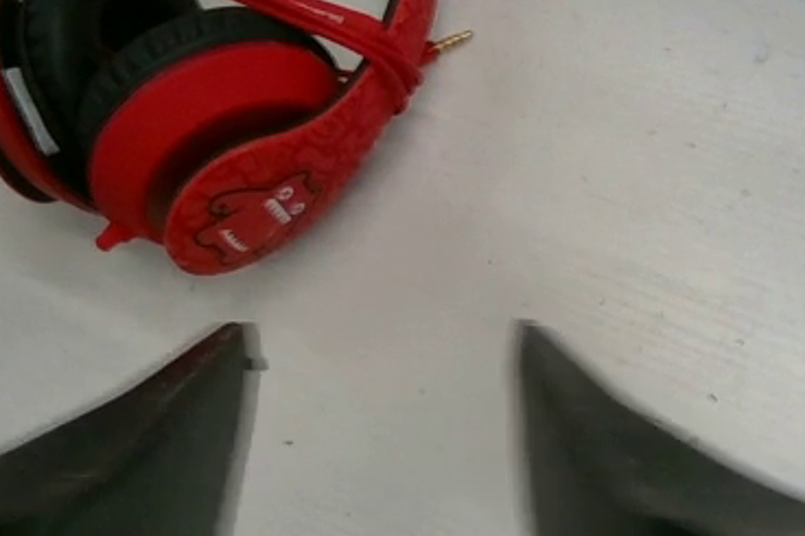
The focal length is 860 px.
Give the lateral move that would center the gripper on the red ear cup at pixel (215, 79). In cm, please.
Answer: It's 5.3 centimetres left.
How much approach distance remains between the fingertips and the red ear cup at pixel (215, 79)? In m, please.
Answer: Approximately 0.112 metres.
